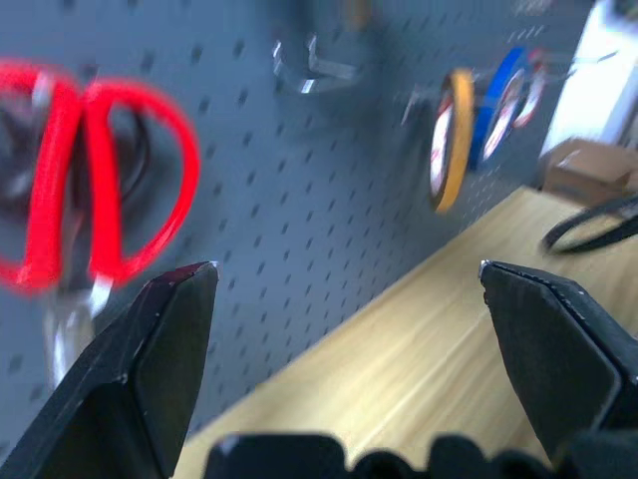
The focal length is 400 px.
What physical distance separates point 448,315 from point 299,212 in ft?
0.74

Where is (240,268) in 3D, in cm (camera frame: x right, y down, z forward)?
(-5.3, 1.8, 27.1)

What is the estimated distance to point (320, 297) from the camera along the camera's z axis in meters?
0.36

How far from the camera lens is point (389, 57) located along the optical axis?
0.28 metres

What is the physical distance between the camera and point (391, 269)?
43.7cm

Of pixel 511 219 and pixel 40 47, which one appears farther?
pixel 511 219

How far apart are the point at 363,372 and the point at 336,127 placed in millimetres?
221

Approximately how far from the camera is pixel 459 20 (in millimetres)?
321

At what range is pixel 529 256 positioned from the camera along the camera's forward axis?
500 mm

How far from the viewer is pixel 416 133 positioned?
347 mm

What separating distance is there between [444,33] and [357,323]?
0.28 meters

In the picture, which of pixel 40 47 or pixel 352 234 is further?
pixel 352 234

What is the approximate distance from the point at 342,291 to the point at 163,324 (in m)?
0.32

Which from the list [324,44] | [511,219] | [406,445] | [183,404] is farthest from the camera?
[511,219]

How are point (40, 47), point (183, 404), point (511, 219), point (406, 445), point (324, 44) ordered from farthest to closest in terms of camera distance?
1. point (511, 219)
2. point (406, 445)
3. point (324, 44)
4. point (40, 47)
5. point (183, 404)

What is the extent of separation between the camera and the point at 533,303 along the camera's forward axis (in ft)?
0.27

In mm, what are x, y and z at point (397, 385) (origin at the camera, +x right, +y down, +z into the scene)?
(72, 130, 351)

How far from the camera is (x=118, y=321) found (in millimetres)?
71

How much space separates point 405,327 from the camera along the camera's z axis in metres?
0.40

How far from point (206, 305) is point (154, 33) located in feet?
0.45

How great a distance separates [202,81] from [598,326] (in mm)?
192

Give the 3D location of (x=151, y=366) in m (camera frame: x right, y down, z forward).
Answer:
(-0.028, 0.021, 0.066)

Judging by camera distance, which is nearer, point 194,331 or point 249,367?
point 194,331
